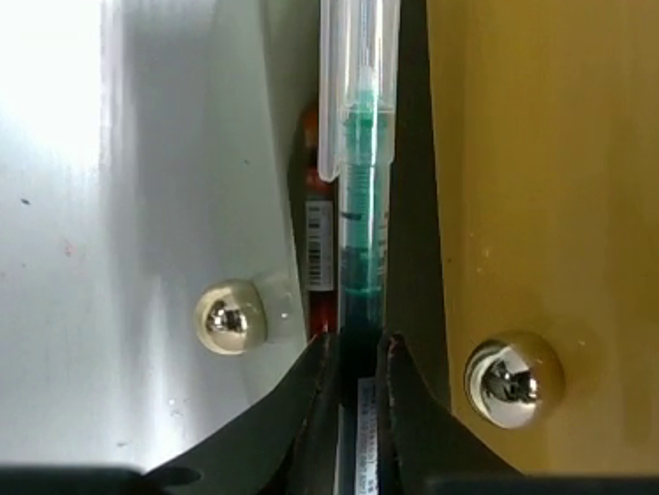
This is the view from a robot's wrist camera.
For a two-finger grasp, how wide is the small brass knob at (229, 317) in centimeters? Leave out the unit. 2.1
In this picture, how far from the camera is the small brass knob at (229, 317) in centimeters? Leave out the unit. 20.2
